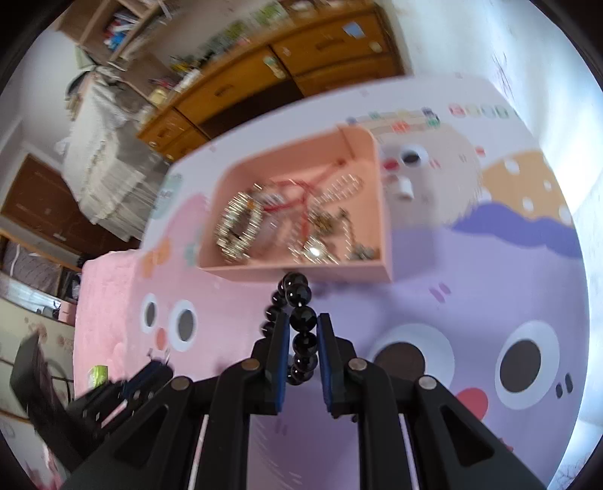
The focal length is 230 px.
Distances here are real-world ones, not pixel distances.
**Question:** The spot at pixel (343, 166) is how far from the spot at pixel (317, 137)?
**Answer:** approx. 1.7 in

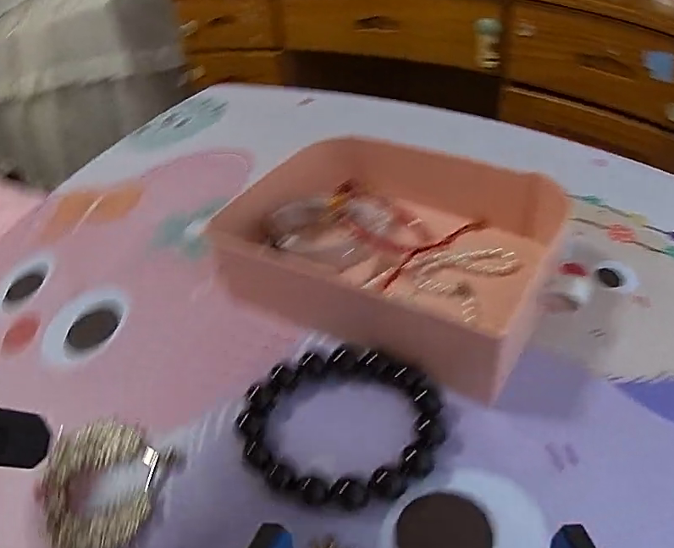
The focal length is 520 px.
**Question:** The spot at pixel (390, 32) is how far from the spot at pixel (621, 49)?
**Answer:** approx. 16.1 in

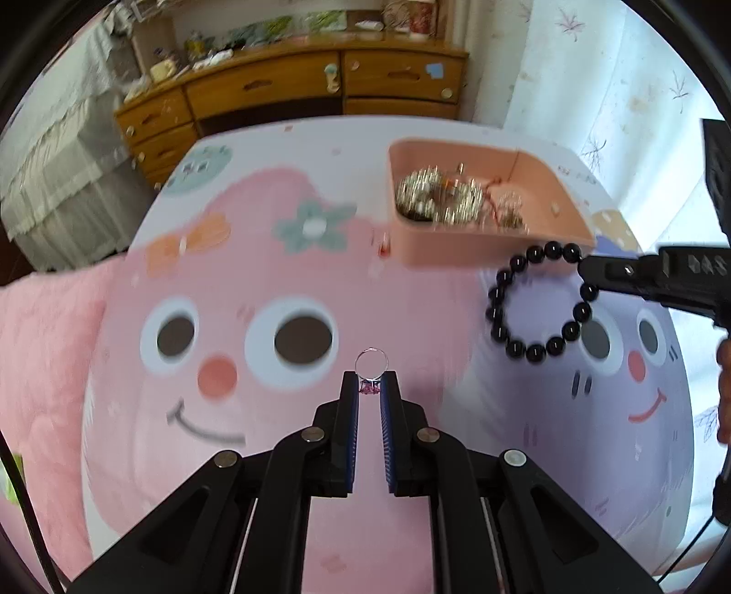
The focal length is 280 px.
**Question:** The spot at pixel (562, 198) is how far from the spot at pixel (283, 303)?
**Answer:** approx. 10.7 in

